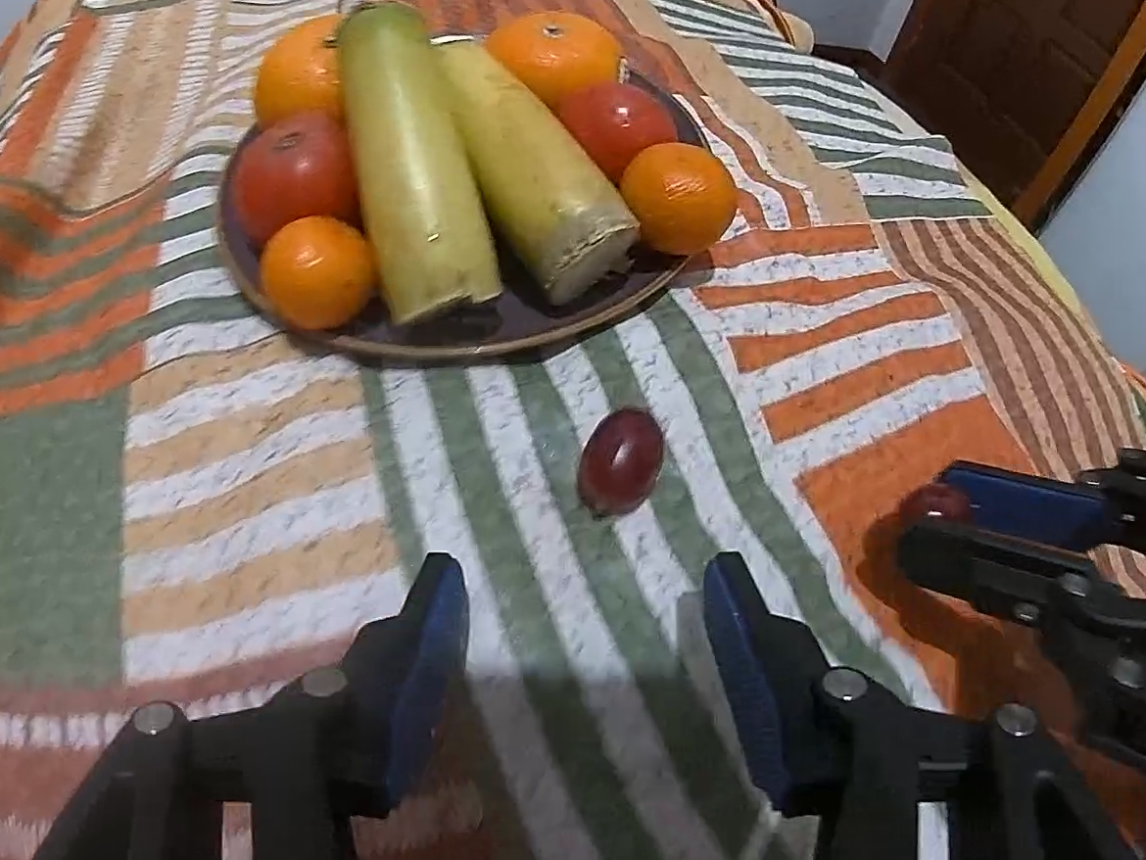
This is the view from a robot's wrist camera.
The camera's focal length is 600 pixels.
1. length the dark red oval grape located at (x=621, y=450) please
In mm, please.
30 mm
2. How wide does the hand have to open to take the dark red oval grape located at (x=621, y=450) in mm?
21 mm
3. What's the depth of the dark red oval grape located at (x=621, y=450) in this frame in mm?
149 mm
